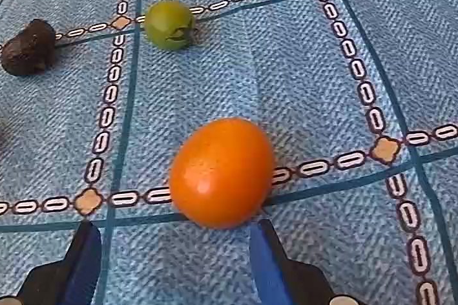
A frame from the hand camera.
For a 1.3 cm opening, is the green fruit at column 170, row 19 narrow enough? Answer: No.
Give the 3D distance separating the smooth orange fruit at column 219, row 179 and the green fruit at column 170, row 19. Use cm. Answer: The distance from the smooth orange fruit at column 219, row 179 to the green fruit at column 170, row 19 is 10.8 cm.
Can you estimate how wide the smooth orange fruit at column 219, row 179 actually is? Use cm. Answer: The span of the smooth orange fruit at column 219, row 179 from edge to edge is 3.4 cm.
I'm trying to tell which is farther from the camera, the green fruit at column 170, row 19 or the smooth orange fruit at column 219, row 179. Answer: Seen from the camera, of the green fruit at column 170, row 19 and the smooth orange fruit at column 219, row 179 the further one is the green fruit.
